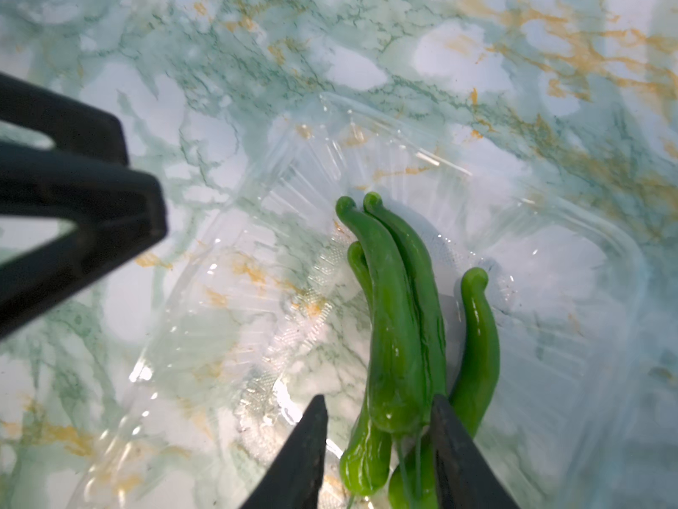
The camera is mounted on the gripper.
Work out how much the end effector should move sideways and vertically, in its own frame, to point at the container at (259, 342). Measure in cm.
Go 6.1 centimetres left and 2.4 centimetres down.

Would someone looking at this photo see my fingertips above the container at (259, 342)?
No.

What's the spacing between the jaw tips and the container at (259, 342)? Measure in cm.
My estimate: 8.5 centimetres.

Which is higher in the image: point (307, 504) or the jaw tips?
The jaw tips are higher in the image.

